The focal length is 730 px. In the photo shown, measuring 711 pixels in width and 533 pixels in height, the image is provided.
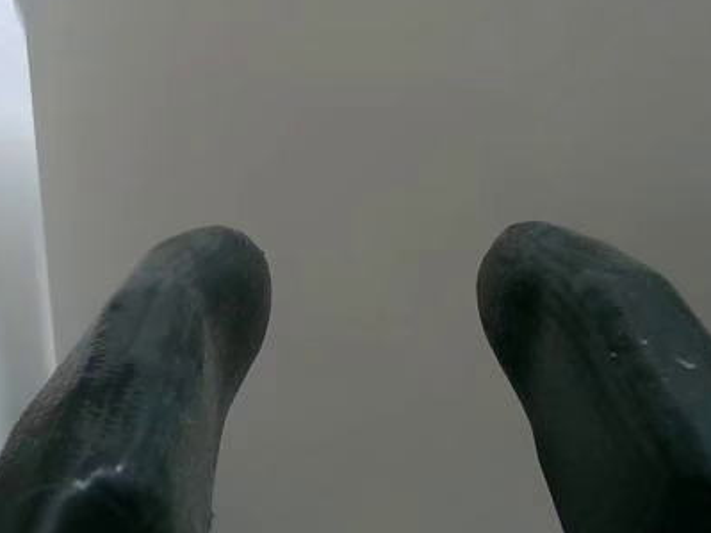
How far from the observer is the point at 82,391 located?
0.202ft

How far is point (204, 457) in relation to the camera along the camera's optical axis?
7.1cm

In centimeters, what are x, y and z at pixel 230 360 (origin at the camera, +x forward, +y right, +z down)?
(8.7, -1.5, 1.1)

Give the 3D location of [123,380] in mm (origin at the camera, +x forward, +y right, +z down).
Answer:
(62, -20, 10)

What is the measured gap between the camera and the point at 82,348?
0.067m

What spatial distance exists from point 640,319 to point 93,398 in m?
0.049

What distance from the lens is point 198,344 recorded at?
0.227 ft

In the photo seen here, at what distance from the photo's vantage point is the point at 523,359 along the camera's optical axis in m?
0.087

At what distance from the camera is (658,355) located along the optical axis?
0.065 meters

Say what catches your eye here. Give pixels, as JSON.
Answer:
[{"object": "white panel", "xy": [448, 61]}]

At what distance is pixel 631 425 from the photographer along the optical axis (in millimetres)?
64

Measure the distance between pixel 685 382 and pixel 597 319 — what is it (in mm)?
10

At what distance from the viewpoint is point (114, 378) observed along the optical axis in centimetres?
6.2
